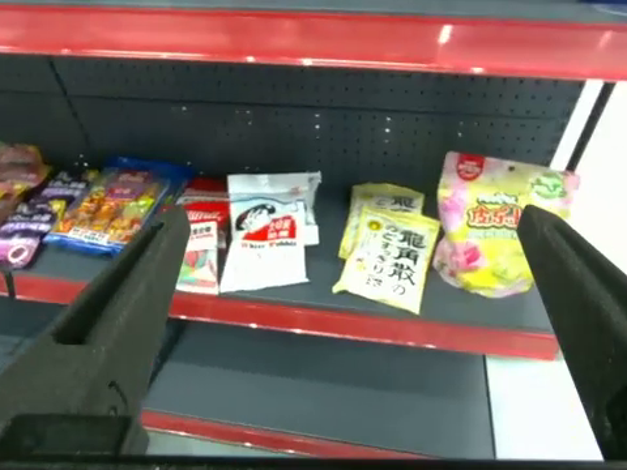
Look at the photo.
[request] Width across the white packet seen at [265, 255], please. Use mm.
[reply] Around 117mm across.
[request] From this vantage point, how far off is the white packet seen at [265, 255]? Use mm.
[reply] Close to 697mm.
